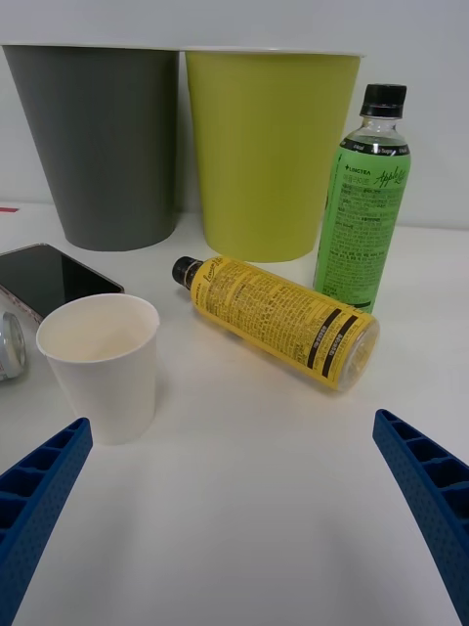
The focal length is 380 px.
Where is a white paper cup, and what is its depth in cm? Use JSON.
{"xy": [104, 377], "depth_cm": 21.5}
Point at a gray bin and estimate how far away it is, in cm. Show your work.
Location: (104, 148)
Edges: (90, 47), (90, 249)
Apparent size = 249 - 47 = 202 px
Real size ≈ 23.1 cm
Distance from the camera = focal length × real size / apparent size = 380 × 23.1 / 202 = 43.5 cm
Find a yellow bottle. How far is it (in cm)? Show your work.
Location: (278, 319)
Edges: (256, 348), (285, 279)
Apparent size = √((285 - 256)² + (348 - 279)²) = 75 px
Real size ≈ 6.3 cm
Distance from the camera = focal length × real size / apparent size = 380 × 6.3 / 75 = 31.9 cm
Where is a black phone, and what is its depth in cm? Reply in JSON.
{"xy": [49, 279], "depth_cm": 37.7}
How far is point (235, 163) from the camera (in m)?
0.426
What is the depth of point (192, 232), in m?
0.576
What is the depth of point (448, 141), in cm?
54.5
